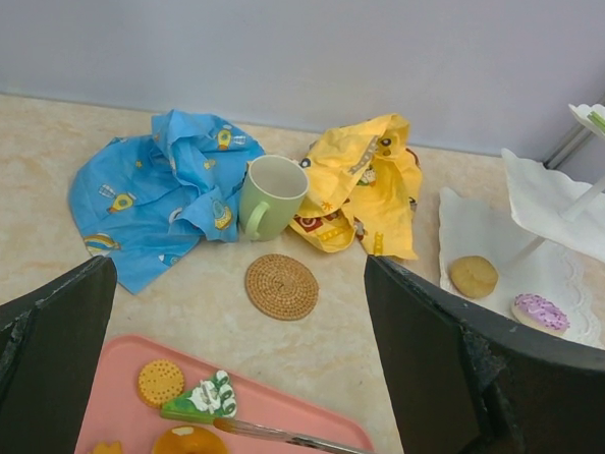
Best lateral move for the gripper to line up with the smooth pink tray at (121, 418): left.
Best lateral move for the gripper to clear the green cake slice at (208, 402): right.
